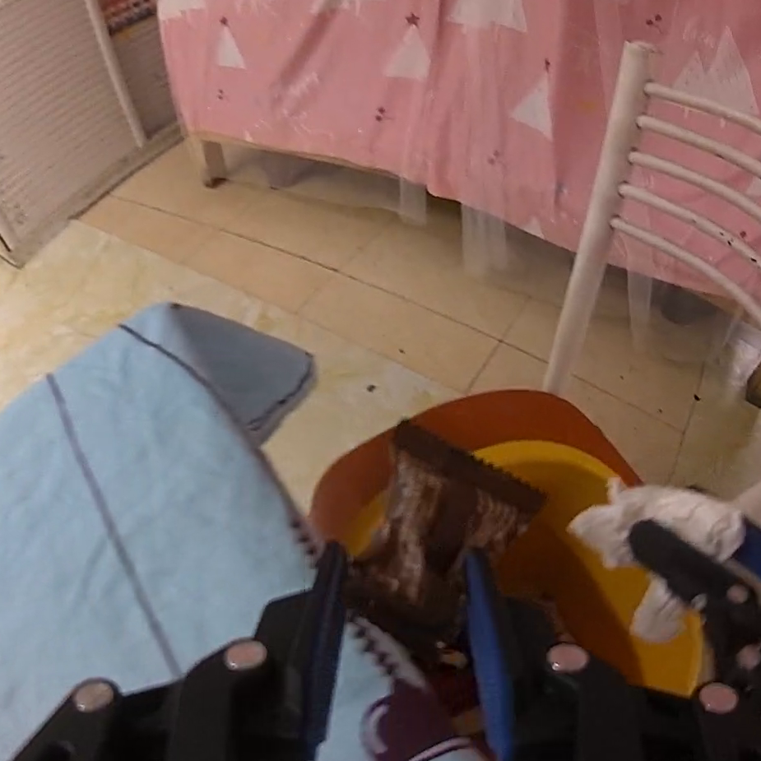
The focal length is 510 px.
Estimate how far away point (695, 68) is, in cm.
73.2
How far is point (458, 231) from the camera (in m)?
1.444
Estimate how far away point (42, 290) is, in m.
1.460
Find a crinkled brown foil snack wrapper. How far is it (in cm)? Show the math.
Pixel: (449, 505)
Opposite edges: (383, 627), (474, 457)
Size in the image = √((474 - 383)² + (627 - 457)²) = 193 px
Actual size ≈ 5.0 cm
Distance from the camera = focal length × actual size / size in the image = 510 × 5.0 / 193 = 13.2 cm
